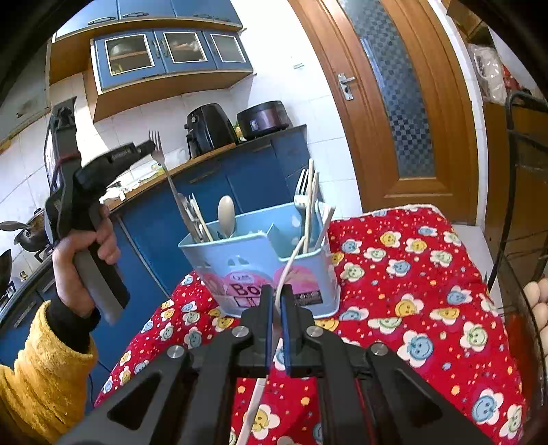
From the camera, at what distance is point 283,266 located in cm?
22.7

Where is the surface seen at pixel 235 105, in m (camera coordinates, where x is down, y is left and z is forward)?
(-1.084, 0.320, 1.456)

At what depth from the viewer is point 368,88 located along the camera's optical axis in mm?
904

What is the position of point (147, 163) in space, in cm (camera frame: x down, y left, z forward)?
(-43.0, 73.0, 99.3)

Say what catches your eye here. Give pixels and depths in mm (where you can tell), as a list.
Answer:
- metal fork (164, 164)
- light blue utensil caddy (260, 270): 237 mm
- white chopstick (281, 282)
- red flowered cloth (411, 290): 230 mm

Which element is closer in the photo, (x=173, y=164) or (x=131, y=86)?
(x=131, y=86)

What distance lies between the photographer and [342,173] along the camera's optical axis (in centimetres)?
136.4

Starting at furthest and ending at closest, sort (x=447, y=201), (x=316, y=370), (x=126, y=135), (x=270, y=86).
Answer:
1. (x=270, y=86)
2. (x=447, y=201)
3. (x=126, y=135)
4. (x=316, y=370)

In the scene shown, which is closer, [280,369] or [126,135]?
[280,369]

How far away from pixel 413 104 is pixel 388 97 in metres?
0.155

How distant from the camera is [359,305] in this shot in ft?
0.830

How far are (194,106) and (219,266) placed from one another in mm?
1423

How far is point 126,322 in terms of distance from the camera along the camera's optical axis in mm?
529

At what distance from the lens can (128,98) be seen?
0.710 m

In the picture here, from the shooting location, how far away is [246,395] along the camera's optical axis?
182mm

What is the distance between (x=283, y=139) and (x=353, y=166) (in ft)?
1.609

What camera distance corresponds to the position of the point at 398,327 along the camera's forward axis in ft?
0.601

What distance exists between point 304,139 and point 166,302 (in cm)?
132.6
